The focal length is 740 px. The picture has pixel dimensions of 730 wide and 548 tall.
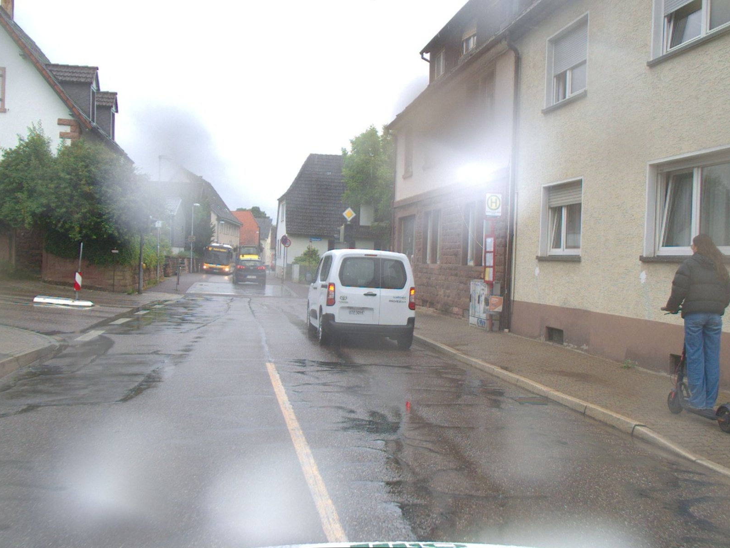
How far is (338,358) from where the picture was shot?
1344cm

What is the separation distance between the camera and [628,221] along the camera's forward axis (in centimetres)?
1193

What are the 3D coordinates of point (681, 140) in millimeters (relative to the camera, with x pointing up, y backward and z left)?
(1830, -10581, -4562)

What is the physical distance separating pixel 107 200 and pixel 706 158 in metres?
21.6

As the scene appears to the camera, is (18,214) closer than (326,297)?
No

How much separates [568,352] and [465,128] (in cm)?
915

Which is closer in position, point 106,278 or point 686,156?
point 686,156

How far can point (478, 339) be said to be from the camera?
15214 mm

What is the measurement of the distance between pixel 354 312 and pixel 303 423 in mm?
6458

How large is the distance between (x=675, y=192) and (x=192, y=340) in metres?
8.98

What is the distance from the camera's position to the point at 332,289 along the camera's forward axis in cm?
1345

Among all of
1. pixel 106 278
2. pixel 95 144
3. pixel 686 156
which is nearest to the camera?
pixel 686 156

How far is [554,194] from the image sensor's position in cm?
1507

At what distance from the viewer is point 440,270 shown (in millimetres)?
22422

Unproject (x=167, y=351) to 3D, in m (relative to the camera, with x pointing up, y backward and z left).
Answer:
(-1.24, -12.40, 3.31)

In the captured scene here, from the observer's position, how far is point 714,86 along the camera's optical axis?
9909mm

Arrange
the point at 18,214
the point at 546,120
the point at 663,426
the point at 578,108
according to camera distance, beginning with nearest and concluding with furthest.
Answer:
the point at 663,426
the point at 578,108
the point at 546,120
the point at 18,214

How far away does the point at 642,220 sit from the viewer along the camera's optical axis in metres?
11.5

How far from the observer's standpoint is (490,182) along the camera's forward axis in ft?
60.1

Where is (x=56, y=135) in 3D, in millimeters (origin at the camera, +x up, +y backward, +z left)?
(5195, -29028, 12138)

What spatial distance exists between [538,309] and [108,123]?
27348 mm

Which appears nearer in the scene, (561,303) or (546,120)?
(561,303)

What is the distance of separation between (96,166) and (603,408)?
920 inches
